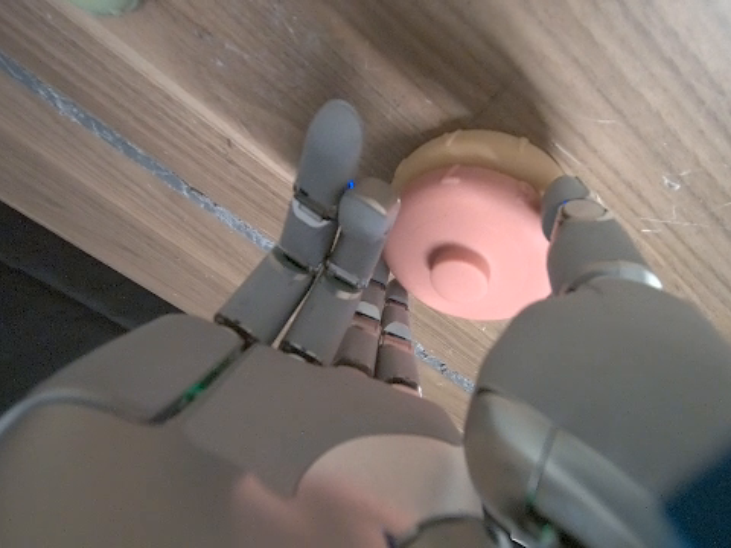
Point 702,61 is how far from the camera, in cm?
Estimated at 10.1 cm.

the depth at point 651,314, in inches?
Somewhere near 2.1 in.

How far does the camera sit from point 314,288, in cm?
Maybe 10.4 cm.

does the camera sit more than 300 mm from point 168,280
Yes.

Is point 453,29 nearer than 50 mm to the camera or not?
No.

